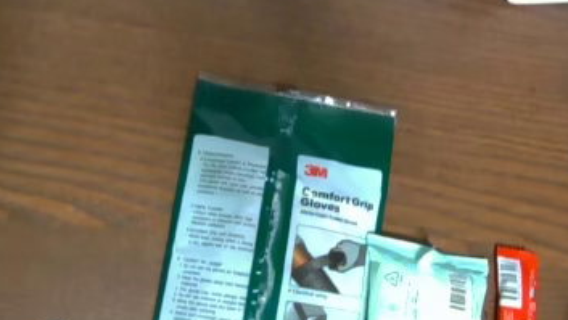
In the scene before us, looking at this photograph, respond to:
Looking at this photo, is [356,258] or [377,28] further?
[377,28]

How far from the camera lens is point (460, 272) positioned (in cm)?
33.8

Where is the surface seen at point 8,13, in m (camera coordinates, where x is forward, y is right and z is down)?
(0.357, -0.189, -0.100)

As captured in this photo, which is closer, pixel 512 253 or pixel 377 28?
pixel 512 253

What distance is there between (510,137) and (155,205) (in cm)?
25.7

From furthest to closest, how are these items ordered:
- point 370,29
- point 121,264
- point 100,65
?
point 370,29
point 100,65
point 121,264

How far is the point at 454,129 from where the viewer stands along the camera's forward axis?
37.8cm

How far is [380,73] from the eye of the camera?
1.252 feet

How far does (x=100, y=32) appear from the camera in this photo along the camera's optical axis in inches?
14.24

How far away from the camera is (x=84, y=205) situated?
33.2 cm

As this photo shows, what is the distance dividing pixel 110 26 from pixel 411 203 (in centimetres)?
24.2

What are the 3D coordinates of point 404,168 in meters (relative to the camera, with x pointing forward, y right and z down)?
(0.366, 0.084, 0.006)

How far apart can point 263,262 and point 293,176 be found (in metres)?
0.06

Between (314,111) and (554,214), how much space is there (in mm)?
187

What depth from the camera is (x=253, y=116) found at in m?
0.35

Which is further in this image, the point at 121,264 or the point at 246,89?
the point at 246,89

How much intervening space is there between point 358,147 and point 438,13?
5.12 inches

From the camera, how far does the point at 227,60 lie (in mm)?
369

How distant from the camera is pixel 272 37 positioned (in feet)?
1.24

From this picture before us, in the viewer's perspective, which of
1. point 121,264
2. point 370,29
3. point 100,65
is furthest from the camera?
point 370,29

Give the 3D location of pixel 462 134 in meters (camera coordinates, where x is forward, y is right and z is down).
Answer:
(0.378, 0.129, -0.019)

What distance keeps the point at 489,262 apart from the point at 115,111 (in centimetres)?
27.4

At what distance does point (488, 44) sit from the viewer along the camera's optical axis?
39.9 centimetres
